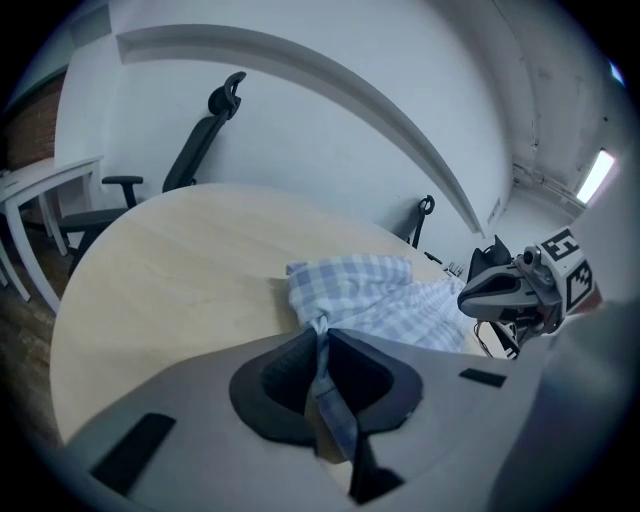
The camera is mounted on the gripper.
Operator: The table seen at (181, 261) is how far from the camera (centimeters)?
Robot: 12.9 centimeters from the camera.
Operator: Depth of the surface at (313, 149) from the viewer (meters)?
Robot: I'd say 0.826 meters.
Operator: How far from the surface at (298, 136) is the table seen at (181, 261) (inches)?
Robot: Best guess: 37.2 inches.
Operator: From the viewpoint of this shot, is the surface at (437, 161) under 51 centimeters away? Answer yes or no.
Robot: no
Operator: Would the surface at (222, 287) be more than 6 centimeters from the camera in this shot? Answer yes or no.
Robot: yes
